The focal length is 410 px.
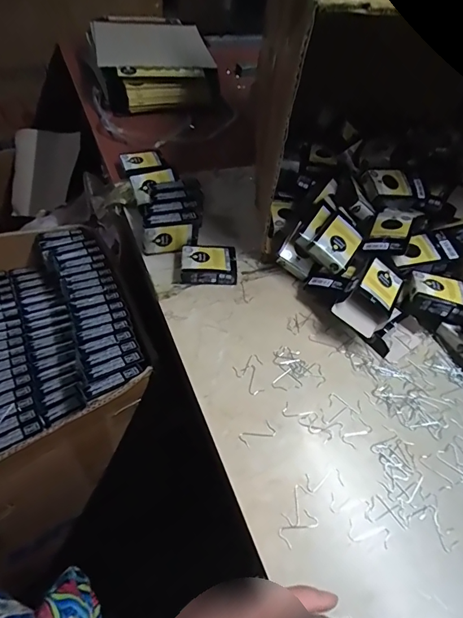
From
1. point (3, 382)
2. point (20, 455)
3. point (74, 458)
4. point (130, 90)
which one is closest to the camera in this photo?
point (20, 455)

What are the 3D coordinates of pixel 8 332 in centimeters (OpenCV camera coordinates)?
(-33.5, 3.5, 61.8)

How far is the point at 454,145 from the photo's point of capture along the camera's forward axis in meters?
0.670

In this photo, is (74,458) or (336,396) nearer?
(336,396)

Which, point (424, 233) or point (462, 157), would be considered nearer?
point (424, 233)

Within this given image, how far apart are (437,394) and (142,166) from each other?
56.1 cm

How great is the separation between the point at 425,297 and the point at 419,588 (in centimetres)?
29.4

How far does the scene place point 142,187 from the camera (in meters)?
0.599

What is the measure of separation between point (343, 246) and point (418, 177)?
8.14 inches

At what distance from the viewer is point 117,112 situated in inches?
34.05

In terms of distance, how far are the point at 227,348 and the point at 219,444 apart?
0.117 m

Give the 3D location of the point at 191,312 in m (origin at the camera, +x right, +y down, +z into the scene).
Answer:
(-0.049, 0.005, 0.504)

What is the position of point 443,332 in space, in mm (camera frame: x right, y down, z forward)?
(256, 28, 496)

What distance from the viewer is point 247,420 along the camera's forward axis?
16.33 inches

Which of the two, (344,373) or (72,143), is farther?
(72,143)

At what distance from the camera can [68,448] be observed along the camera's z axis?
47.7cm

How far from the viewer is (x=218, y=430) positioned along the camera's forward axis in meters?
0.404

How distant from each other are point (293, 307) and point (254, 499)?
0.787ft

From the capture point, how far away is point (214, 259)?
541mm

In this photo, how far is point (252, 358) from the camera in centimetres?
46.4

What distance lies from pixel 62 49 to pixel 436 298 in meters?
1.054

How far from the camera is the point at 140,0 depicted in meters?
1.085

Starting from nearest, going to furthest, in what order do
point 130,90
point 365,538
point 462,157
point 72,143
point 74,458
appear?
point 365,538, point 74,458, point 462,157, point 130,90, point 72,143
